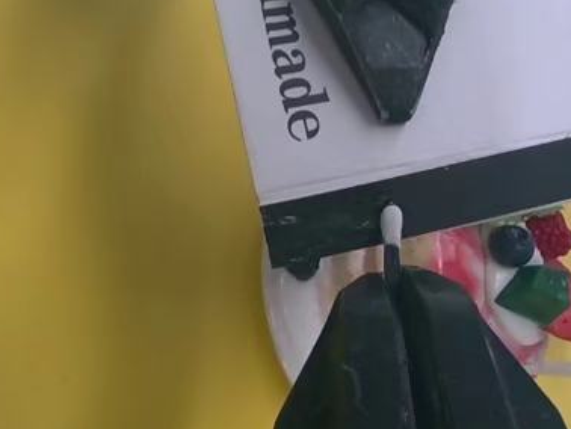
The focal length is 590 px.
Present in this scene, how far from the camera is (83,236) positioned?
0.569 ft

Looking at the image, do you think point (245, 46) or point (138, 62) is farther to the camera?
point (138, 62)

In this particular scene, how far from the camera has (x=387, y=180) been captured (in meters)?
0.10

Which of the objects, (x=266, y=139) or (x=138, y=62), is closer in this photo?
(x=266, y=139)

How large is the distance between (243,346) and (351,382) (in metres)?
0.14

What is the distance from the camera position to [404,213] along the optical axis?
0.10m

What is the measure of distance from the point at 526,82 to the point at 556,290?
0.363 ft

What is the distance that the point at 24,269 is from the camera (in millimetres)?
160

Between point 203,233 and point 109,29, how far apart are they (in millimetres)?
73

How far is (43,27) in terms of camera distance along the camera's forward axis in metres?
0.18

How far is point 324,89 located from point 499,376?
0.188 ft

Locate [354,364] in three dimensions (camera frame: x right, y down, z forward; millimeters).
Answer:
(8, 17, 67)

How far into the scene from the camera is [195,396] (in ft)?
0.60

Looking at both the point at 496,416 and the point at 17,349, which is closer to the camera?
the point at 496,416

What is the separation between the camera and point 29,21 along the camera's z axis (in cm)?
18.2

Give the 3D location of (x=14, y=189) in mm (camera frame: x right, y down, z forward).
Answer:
(-72, -7, 165)

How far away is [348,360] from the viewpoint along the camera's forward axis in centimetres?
6.8

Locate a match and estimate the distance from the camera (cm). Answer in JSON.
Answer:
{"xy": [390, 234], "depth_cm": 10.0}
